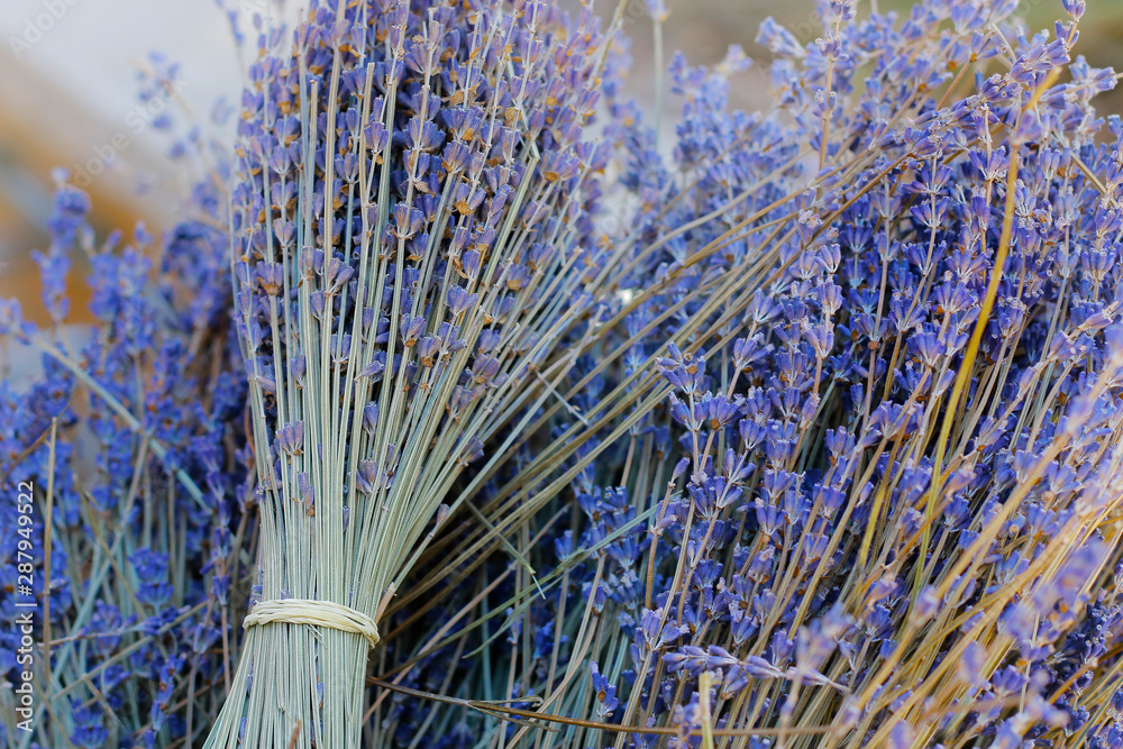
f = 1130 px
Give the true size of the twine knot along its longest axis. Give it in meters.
0.04 m.
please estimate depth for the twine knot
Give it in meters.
0.33 m.
